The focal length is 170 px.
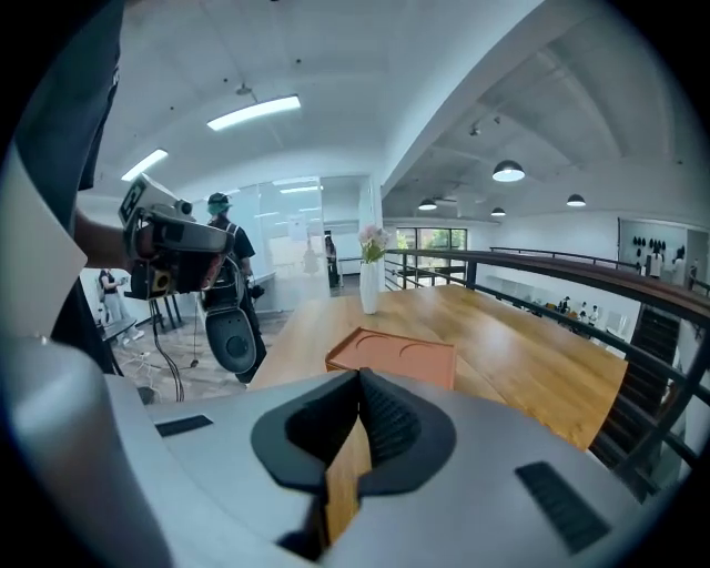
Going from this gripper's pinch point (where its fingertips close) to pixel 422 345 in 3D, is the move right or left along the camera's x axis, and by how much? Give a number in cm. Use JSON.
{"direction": "right", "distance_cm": 14.5}

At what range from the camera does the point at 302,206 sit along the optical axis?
9.155 feet

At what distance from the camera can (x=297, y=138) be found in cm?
236.5

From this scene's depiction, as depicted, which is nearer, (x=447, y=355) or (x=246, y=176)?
(x=447, y=355)

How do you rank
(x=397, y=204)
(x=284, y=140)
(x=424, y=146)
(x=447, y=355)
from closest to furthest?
(x=447, y=355) < (x=424, y=146) < (x=284, y=140) < (x=397, y=204)

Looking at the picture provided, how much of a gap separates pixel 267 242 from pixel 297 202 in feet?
2.99

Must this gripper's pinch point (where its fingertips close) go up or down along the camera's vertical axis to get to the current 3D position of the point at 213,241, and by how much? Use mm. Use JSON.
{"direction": "up", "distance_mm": 100}

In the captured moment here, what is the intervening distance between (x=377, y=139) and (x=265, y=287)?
3523 millimetres

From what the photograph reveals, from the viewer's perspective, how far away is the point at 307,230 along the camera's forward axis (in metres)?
2.88

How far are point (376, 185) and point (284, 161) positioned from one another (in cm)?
176.2

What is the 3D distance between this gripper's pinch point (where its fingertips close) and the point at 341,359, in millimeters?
238

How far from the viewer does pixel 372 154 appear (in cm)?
262.5

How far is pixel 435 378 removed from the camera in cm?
24.9

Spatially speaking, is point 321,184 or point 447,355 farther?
point 321,184

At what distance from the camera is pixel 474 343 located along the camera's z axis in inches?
16.79

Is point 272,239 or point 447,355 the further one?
point 272,239

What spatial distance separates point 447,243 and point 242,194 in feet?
20.29

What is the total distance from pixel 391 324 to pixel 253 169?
11.823ft

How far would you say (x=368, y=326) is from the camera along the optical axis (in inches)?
23.78

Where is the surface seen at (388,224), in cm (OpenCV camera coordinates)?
(97.2, -197.7, 511.3)

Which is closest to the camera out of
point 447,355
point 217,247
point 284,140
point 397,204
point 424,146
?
point 217,247

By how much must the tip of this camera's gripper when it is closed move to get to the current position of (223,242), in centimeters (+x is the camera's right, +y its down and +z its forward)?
(-13.8, -10.0, 4.2)

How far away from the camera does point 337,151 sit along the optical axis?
8.350ft

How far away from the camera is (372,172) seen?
2732mm

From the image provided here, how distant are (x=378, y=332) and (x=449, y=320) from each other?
1.151 ft

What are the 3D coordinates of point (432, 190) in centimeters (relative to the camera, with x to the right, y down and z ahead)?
(237.1, -310.1, 469.9)

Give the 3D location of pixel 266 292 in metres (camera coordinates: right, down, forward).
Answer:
(-1.734, 0.111, 2.936)
